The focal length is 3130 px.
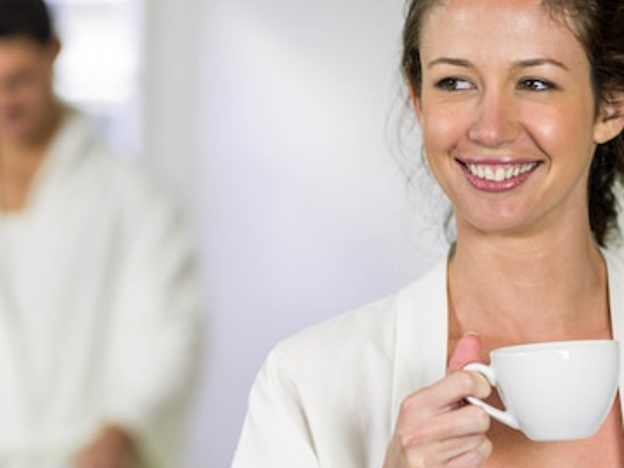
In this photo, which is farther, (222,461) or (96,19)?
(96,19)

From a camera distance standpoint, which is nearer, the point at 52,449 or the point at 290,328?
the point at 52,449

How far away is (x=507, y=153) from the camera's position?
1.57 meters

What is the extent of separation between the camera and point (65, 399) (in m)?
4.26

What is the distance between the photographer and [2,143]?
4.36 m

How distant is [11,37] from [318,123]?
2.62ft

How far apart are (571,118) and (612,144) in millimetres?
204

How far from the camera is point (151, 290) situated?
431cm

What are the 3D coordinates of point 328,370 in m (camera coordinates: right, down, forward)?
(0.01, 0.07, 1.68)

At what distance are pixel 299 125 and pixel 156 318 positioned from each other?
0.83m

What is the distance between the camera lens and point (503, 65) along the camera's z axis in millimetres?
1572

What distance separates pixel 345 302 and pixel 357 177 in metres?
0.19

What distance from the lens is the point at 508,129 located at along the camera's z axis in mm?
1558

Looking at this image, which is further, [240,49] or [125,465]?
[240,49]

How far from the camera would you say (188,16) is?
559 cm

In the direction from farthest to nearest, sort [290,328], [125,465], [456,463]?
[290,328] > [125,465] > [456,463]

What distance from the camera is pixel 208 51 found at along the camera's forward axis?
5.52 metres

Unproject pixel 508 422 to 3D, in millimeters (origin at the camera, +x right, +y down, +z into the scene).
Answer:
(92, 88, 1470)

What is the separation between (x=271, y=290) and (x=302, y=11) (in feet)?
1.54

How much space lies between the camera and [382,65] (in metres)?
4.67

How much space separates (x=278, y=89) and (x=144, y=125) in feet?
1.92

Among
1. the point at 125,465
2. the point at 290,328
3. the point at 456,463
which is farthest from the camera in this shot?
the point at 290,328

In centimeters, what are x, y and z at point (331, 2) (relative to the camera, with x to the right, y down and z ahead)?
(3, -35, 479)
